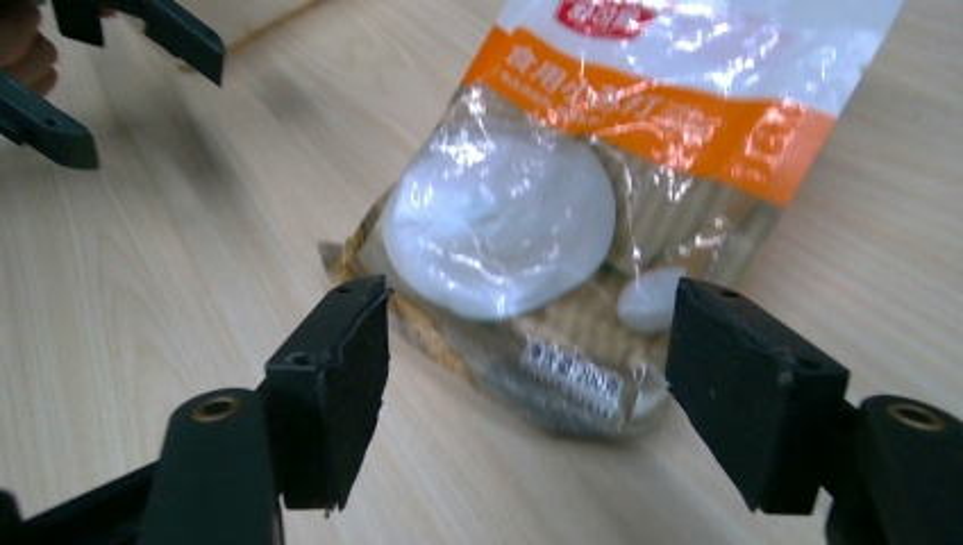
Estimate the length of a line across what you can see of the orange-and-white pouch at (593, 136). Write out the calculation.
Real size ≈ 13.8 cm
Endpoints: (473, 62), (762, 240)
Size in pixels = √((762 - 473)² + (240 - 62)²) = 339 px
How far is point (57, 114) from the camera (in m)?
0.181
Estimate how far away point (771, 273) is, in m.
0.184
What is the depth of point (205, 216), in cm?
25.7
